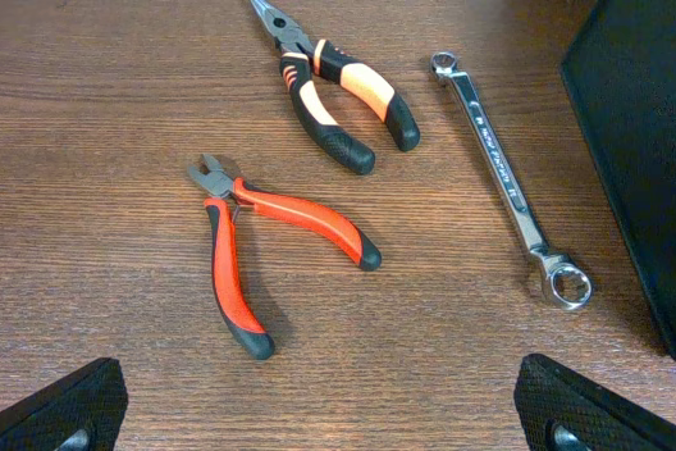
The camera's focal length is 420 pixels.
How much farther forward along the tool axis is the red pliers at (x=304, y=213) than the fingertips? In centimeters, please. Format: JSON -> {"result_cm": 11.2}
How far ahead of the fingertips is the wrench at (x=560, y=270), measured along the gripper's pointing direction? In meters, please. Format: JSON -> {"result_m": 0.090}
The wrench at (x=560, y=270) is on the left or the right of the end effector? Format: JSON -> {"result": "right"}
